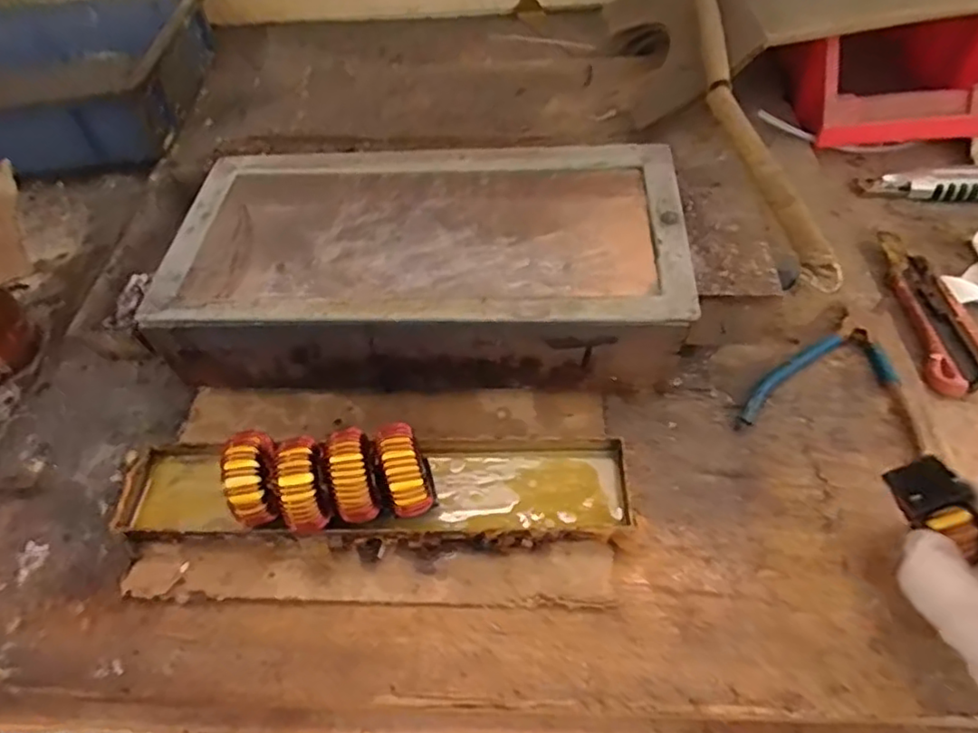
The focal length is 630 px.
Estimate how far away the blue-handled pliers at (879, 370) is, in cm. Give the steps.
Edges: (735, 422), (927, 422)
Physical span across the view ≈ 12.6 cm
Span in the image = 927 - 735 = 192 px
Depth = focal length × physical span / span in the image = 630 × 12.6 / 192 = 41.3 cm
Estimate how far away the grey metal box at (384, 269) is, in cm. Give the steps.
Edges: (142, 297), (699, 297)
Physical span across the view ≈ 39.1 cm
Span in the image = 699 - 142 = 557 px
Depth = focal length × physical span / span in the image = 630 × 39.1 / 557 = 44.2 cm
